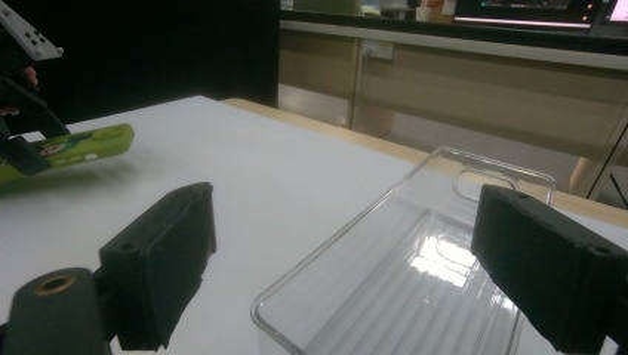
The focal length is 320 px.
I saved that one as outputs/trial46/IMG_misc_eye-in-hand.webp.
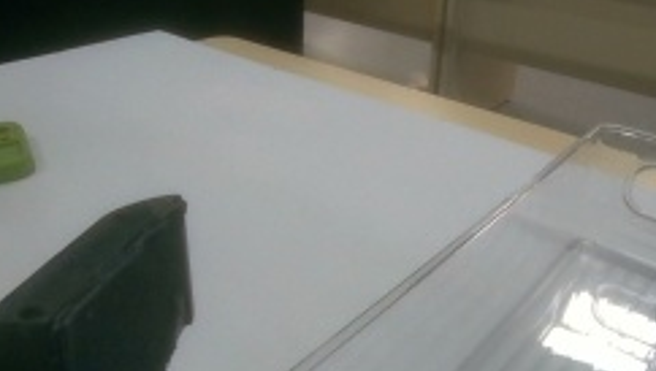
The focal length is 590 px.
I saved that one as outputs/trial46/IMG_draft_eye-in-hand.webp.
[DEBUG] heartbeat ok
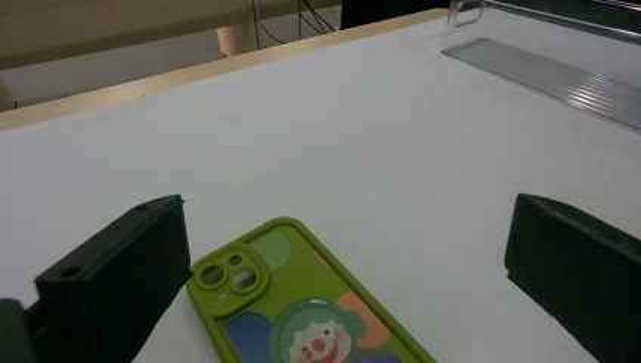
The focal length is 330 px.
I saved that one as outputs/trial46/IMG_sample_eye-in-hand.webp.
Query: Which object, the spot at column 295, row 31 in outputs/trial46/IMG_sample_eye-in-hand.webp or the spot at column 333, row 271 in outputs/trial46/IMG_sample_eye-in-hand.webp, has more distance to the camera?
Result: That's the spot at column 295, row 31 in outputs/trial46/IMG_sample_eye-in-hand.webp.
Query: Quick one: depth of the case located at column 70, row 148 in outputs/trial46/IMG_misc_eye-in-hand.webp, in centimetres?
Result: I'd say 34.9 cm.
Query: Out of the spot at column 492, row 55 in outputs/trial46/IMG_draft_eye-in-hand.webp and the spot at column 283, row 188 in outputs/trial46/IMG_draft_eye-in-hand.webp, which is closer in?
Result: The spot at column 283, row 188 in outputs/trial46/IMG_draft_eye-in-hand.webp, it seems.
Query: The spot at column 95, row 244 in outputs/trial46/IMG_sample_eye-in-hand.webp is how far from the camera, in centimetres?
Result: Somewhere near 6.8 cm.
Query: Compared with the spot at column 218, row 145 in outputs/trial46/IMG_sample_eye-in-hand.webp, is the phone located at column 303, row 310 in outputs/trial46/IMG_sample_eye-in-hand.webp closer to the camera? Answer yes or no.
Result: yes
